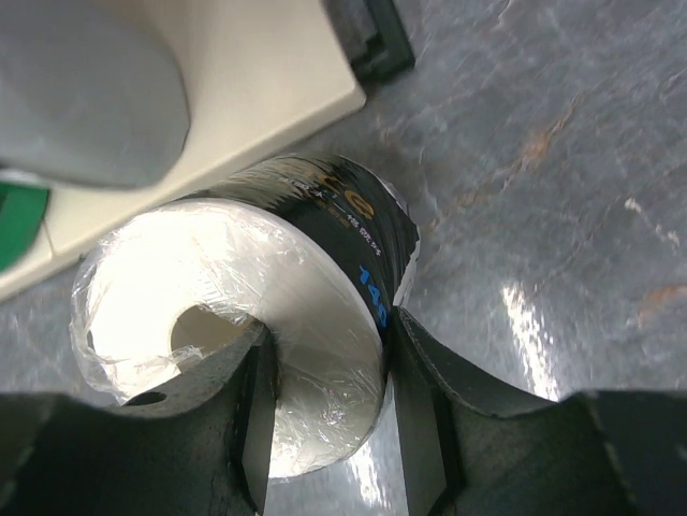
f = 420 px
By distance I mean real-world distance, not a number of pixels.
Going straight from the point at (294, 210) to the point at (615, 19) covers 214 millimetres.
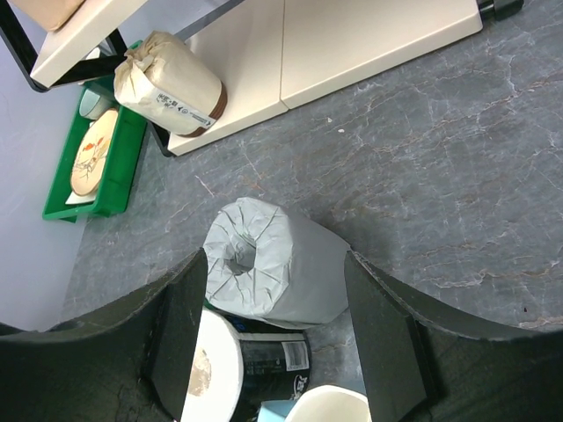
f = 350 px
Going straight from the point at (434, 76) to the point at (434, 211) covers 147 millimetres.
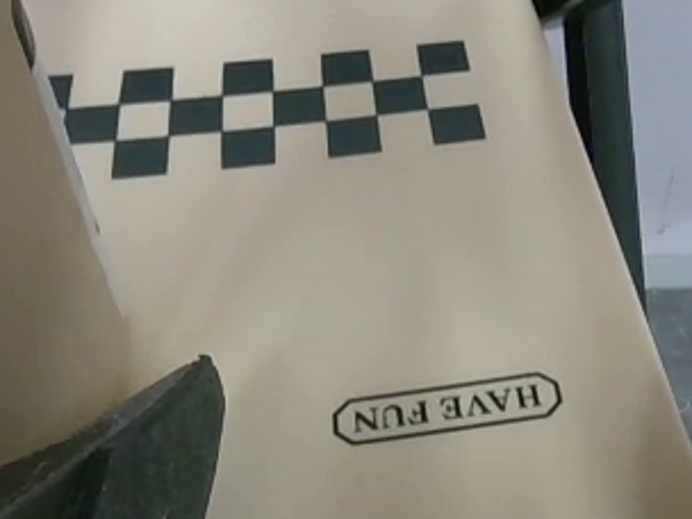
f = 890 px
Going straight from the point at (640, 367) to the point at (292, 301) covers 70 millimetres.
